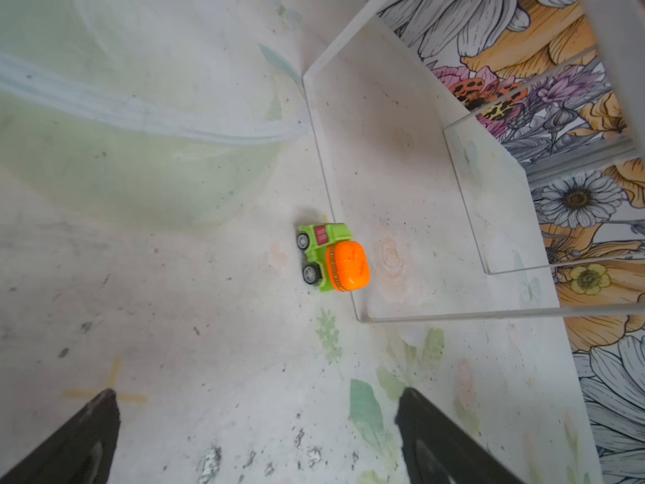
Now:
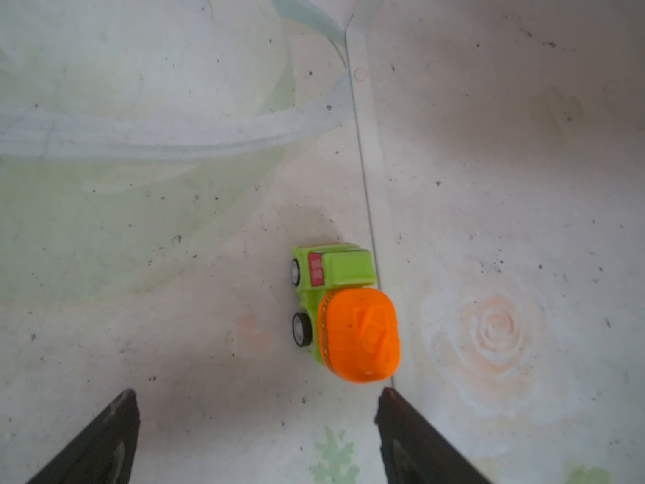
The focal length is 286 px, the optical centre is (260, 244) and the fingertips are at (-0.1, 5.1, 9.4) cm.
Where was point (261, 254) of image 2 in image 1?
[276, 207]
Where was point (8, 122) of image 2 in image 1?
[117, 104]
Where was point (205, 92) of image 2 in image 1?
[233, 103]
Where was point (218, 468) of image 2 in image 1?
[271, 331]
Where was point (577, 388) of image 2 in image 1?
[426, 288]
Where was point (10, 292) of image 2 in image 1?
[137, 220]
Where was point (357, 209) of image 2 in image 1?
[320, 184]
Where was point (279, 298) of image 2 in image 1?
[289, 234]
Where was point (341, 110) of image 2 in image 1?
[305, 124]
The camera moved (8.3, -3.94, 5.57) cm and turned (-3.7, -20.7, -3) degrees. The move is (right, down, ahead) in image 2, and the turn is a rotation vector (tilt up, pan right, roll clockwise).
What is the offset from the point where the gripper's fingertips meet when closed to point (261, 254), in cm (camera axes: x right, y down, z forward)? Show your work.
Same point in image 1: (276, 207)
Lens distortion: small
Without the rotation = (276, 207) rotated by (3.7, 20.7, 3) degrees = (390, 187)
Parallax in x = 390 - 261 = 129 px
Pixels from centre = 390 - 260 = 130 px
Depth = (focal length * move right - pixels from centre * move ahead) / parallax = (286 * 8.3 - 130 * 5.57) / 129 = (2373.8 - 724.1) / 129 = 1649.7 / 129 = 12.8 cm
Right of the camera = (x - centre x) * depth / focal length = (261 - 260) * 12.8 / 286 = 0.0 cm
Down from the camera = (y - centre y) * depth / focal length = (254 - 244) * 12.8 / 286 = 0.4 cm
From the fingertips = (right, down, depth) - fingertips = (0.0, 0.4, 12.8) - (-0.1, 5.1, 9.4) = (0.1, -4.7, 3.4) cm
Would closing now pinch that exact spot? no
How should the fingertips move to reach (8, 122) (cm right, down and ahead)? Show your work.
Same point in image 1: (117, 104)
Lens distortion: small
Without the rotation = (117, 104) rotated by (3.7, 20.7, 3) degrees = (235, 91)
Parallax in x = 235 - 8 = 227 px
Pixels from centre = 235 - 260 = -25 px
Depth = (focal length * move right - pixels from centre * move ahead) / parallax = (286 * 8.3 - (-25) * 5.57) / 227 = (2373.8 - (-139.25)) / 227 = 2513.05 / 227 = 11.1 cm
Right of the camera: about -9.8 cm
Down from the camera: about -4.4 cm
From the fingertips = (right, down, depth) - fingertips = (-9.8, -4.4, 11.1) - (-0.1, 5.1, 9.4) = (-9.7, -9.5, 1.7) cm
Would closing now pinch that exact spot? no
